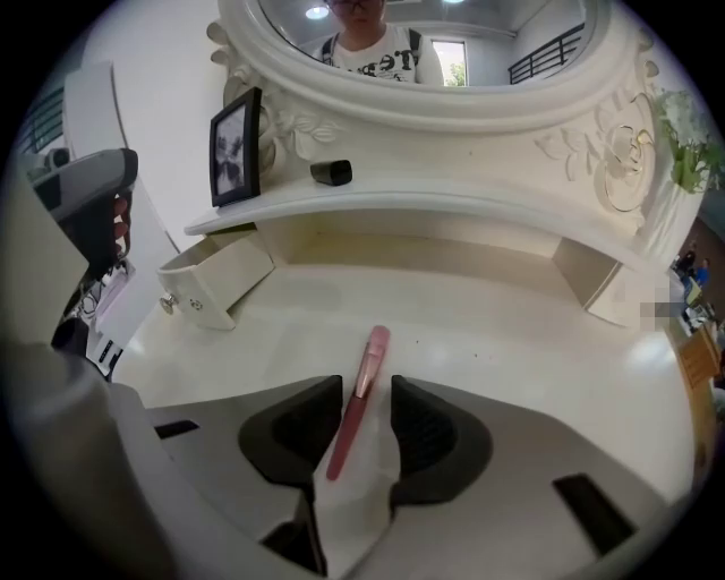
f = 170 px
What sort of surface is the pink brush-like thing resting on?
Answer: It is resting on the smooth white top of a dressing table.
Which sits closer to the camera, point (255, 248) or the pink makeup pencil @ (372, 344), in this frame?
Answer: The pink makeup pencil @ (372, 344)
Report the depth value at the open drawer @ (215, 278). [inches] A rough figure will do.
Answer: About 5 in
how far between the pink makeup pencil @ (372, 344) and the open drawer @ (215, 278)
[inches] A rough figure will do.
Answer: About 6 in
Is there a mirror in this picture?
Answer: Yes, at the top.
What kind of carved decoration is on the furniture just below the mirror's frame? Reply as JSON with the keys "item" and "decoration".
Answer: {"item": "mirror surround", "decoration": "raised leaves and scrolling floral shapes"}
